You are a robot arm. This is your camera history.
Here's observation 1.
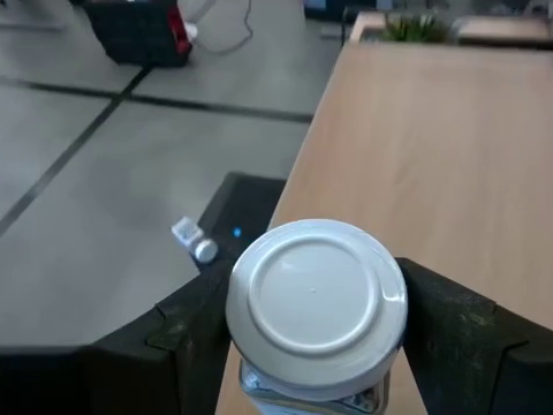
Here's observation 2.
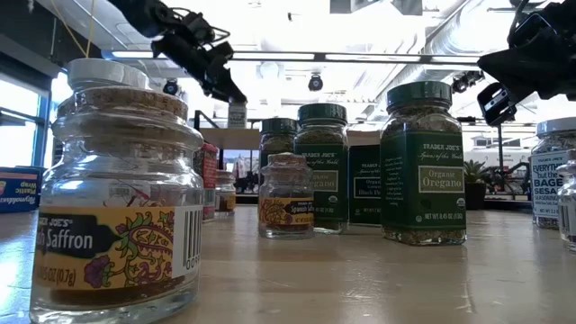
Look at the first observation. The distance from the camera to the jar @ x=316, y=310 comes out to 3.2 inches.
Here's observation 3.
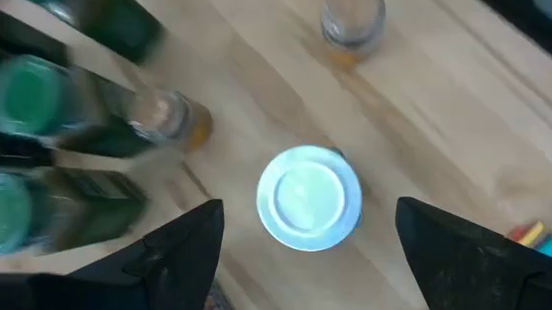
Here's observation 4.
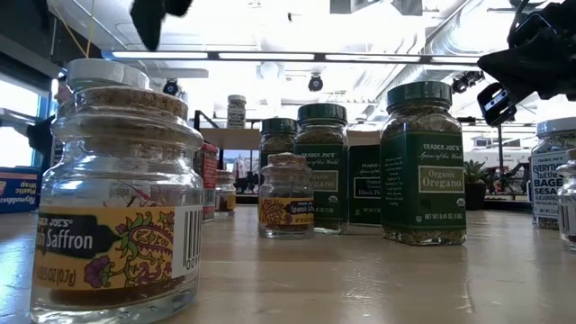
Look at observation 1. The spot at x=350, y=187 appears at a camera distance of 10.6 inches.
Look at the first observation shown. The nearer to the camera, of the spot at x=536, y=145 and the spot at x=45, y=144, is the spot at x=536, y=145.
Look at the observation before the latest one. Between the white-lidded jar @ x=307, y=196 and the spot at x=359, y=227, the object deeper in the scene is the spot at x=359, y=227.
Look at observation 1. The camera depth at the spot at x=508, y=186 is 9.9 inches.
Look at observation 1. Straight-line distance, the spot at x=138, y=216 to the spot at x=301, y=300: 67.1 inches.
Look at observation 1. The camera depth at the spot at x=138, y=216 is 65.8 inches.
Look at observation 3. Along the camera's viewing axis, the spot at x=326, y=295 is 9.1 inches out.
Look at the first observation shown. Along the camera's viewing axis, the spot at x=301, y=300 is 3.3 inches out.
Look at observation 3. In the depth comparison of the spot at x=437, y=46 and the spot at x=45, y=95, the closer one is the spot at x=45, y=95.
